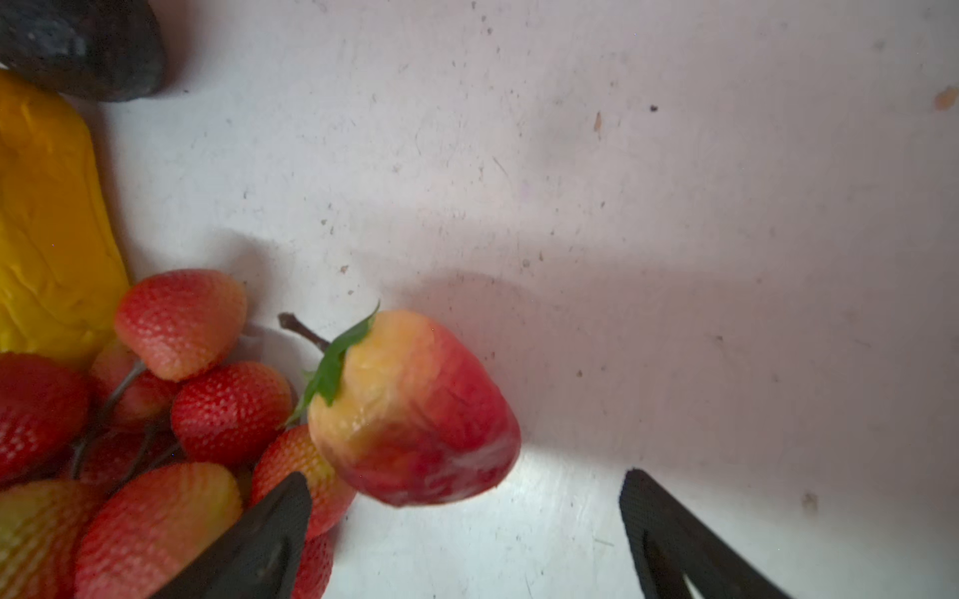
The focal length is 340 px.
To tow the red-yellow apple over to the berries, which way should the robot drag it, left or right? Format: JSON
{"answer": "left"}
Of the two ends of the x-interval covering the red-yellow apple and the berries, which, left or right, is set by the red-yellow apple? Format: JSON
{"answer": "right"}
